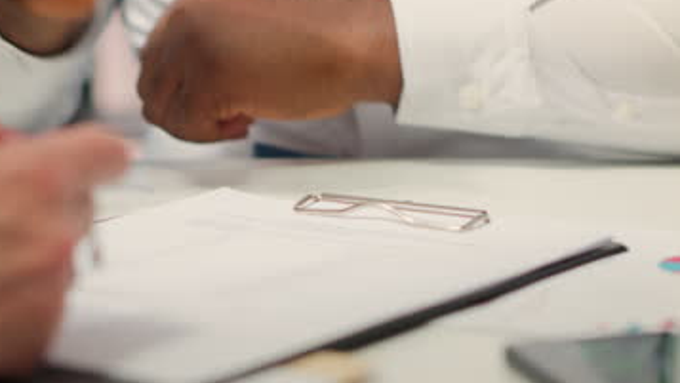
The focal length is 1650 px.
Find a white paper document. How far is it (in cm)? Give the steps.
Position in the image: (271, 284)
Endpoints: (65, 315), (602, 235)
Span in the image = √((602 − 65)² + (315 − 235)²) = 543 px
Actual span ≈ 23.5 cm
Distance from the camera = focal length × actual span ÷ span in the image = 1650 × 23.5 ÷ 543 = 71.4 cm
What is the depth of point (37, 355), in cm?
61.8
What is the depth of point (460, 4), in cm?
107.6
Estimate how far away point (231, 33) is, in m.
1.015
